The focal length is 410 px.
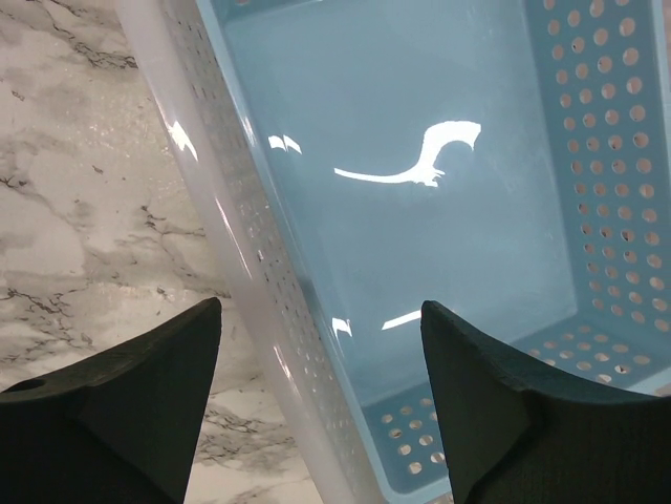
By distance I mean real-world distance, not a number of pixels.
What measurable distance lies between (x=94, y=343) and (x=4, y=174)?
112 millimetres

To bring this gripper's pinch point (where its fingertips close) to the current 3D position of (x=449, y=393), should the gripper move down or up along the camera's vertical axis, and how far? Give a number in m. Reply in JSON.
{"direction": "down", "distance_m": 0.018}

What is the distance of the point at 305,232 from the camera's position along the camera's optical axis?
0.908 ft

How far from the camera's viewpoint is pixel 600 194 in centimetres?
26.6

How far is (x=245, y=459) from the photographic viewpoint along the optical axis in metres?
0.300

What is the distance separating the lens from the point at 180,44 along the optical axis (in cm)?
15.7

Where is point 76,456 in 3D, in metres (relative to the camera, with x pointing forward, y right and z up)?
(0.067, -0.044, -0.033)

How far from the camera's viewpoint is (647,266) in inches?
9.99

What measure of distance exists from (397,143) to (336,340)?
5.71 inches

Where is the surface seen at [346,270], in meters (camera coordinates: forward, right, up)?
(0.288, 0.005, -0.009)

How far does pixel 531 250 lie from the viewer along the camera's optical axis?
1.022 feet

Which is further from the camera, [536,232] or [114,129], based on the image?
[536,232]

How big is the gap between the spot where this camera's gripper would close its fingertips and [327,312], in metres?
0.143

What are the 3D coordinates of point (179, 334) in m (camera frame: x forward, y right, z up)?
(0.110, -0.043, -0.021)

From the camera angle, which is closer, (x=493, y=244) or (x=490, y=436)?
(x=490, y=436)

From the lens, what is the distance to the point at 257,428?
0.973 ft

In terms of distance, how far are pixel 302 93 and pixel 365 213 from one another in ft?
0.287

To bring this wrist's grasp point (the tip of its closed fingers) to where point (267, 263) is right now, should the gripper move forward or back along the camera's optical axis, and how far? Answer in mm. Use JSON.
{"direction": "forward", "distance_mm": 36}

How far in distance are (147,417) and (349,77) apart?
23.4 cm

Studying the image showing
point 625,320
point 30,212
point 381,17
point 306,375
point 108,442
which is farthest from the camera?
point 625,320

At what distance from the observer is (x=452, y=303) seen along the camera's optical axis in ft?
1.026

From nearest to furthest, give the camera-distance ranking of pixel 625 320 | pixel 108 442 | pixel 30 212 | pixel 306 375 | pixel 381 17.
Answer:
1. pixel 108 442
2. pixel 306 375
3. pixel 30 212
4. pixel 381 17
5. pixel 625 320

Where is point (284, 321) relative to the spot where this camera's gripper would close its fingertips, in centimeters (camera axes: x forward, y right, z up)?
(3.7, -1.8, -1.0)

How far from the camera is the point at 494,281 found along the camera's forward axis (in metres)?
0.316

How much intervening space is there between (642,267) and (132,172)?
32.2cm

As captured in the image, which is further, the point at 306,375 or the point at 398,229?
the point at 398,229

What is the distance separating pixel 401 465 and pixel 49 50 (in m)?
0.309
